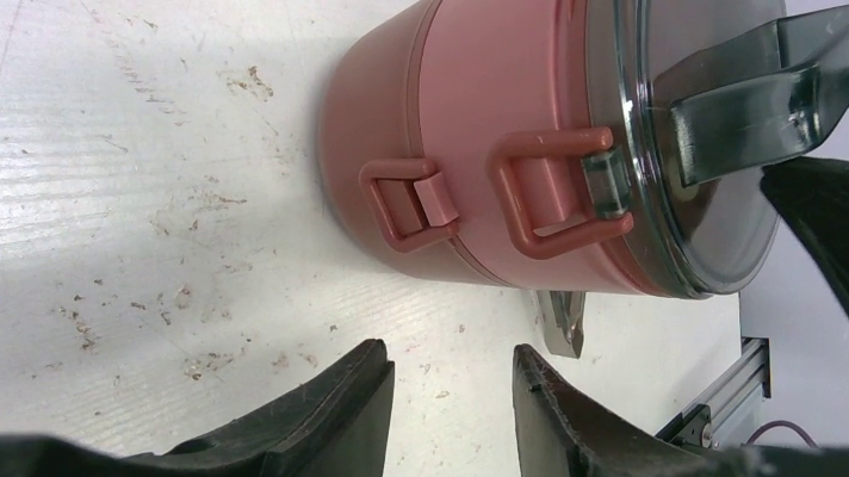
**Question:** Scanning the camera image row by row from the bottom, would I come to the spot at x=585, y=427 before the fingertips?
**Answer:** yes

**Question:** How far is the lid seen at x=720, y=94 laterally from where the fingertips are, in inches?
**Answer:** right 2.8in

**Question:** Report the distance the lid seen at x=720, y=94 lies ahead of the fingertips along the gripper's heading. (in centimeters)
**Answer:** 4.5cm

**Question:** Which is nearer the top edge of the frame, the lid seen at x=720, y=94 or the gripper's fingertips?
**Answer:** the lid seen at x=720, y=94

